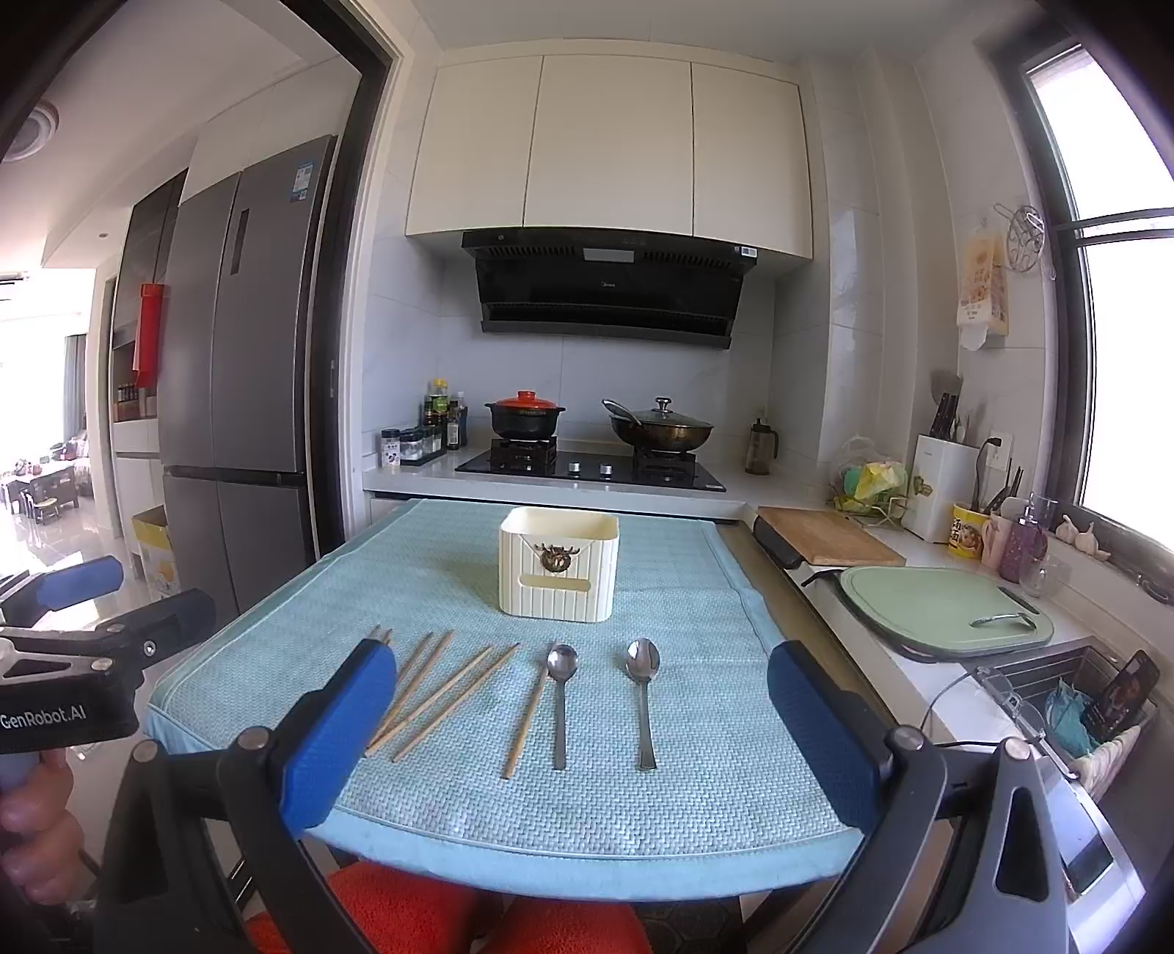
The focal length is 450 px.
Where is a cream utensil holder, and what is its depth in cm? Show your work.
Pixel: (556, 558)
Edges: (499, 560), (614, 568)
Span in pixels = √((614 − 499)² + (568 − 560)²) = 115 px
Actual span ≈ 15.6 cm
Depth = focal length × actual span / span in pixels = 450 × 15.6 / 115 = 61.0 cm
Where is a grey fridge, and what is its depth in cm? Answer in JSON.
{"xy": [246, 236], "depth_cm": 92.8}
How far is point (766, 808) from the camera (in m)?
0.30
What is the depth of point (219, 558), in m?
1.22
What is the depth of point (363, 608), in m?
0.59
